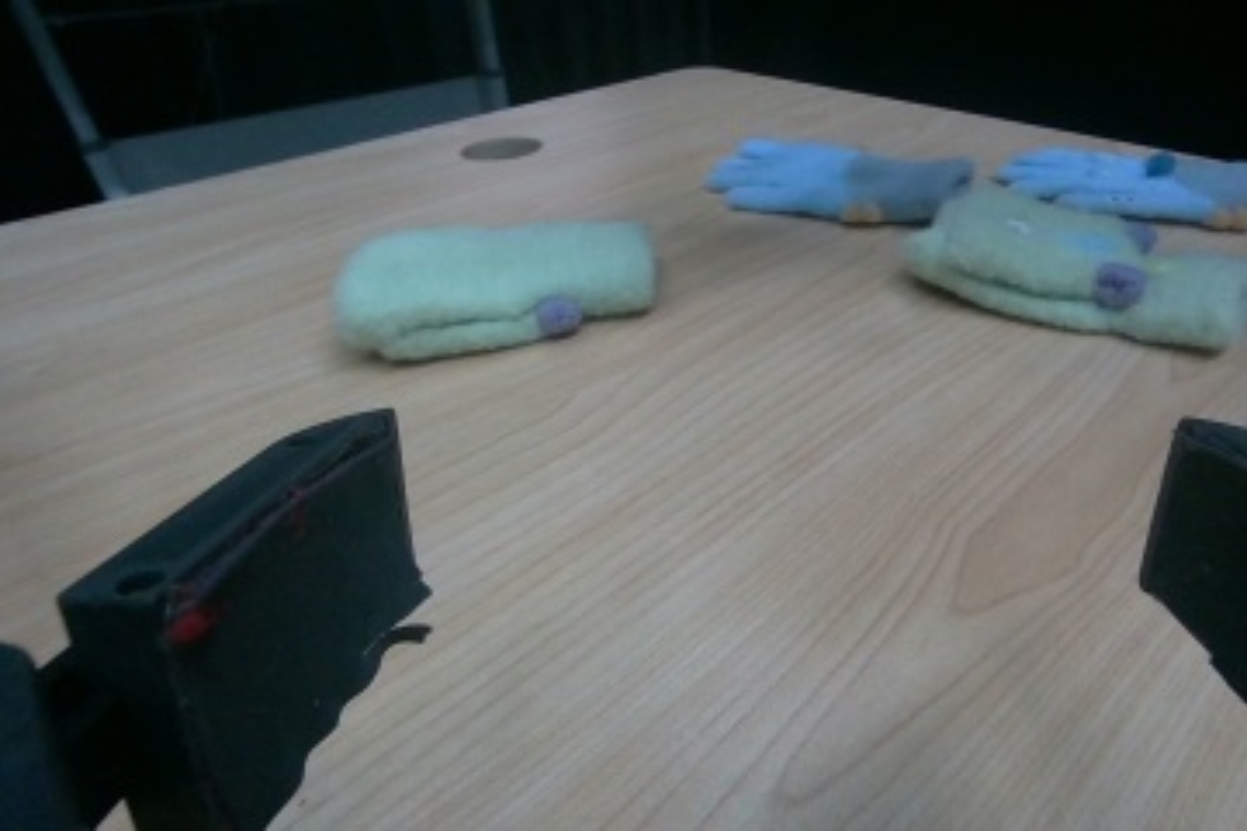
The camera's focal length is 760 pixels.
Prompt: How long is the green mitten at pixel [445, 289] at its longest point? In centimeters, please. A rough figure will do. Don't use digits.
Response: Eleven centimetres.

